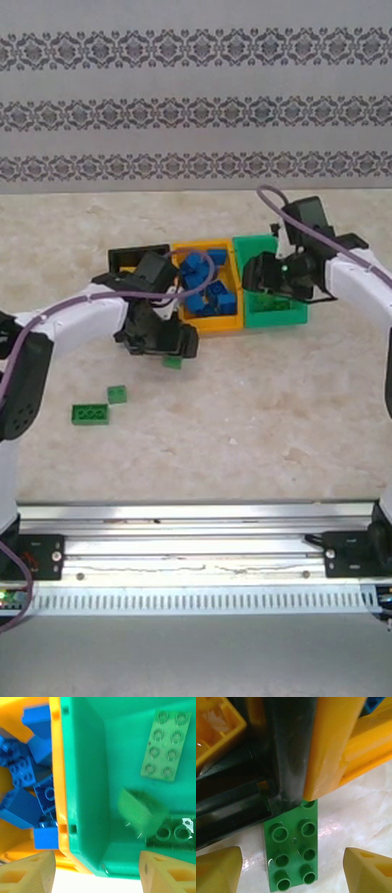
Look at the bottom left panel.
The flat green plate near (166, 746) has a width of 3.1 cm.
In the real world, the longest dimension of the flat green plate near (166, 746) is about 6.3 cm.
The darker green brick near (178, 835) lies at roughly 14.4 cm from the camera.
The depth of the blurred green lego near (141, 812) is 14.1 cm.
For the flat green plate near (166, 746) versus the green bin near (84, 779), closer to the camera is the green bin.
